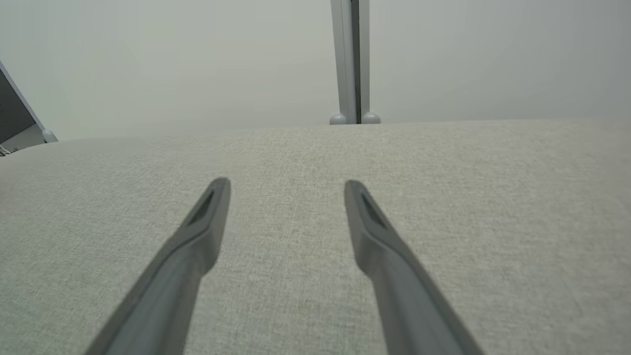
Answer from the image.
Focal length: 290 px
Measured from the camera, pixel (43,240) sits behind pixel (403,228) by 3.0cm.
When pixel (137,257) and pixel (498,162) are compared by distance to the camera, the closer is pixel (137,257).
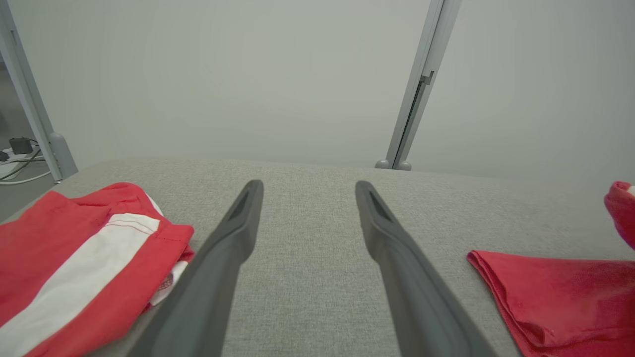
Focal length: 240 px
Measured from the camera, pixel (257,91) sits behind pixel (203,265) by 55.8cm.
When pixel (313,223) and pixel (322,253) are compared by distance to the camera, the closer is pixel (322,253).
